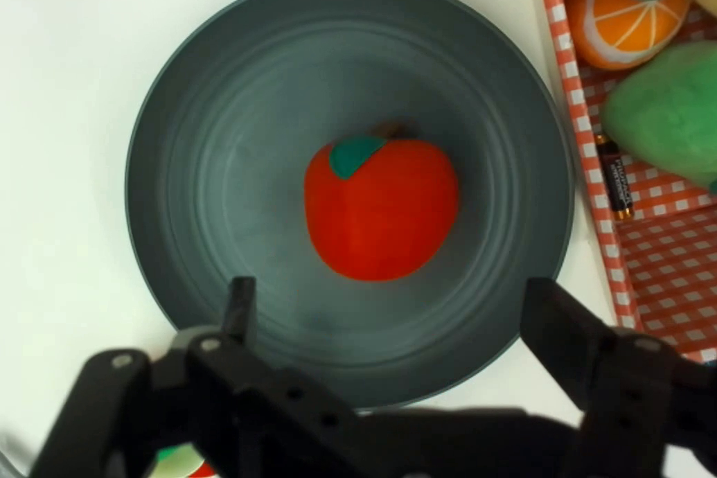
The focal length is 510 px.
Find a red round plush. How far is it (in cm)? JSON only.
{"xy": [378, 214], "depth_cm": 24.4}
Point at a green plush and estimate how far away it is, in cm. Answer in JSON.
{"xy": [669, 111], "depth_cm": 22.9}
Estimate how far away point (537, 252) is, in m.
0.286
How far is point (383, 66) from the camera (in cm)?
29.1
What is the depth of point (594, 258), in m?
0.304
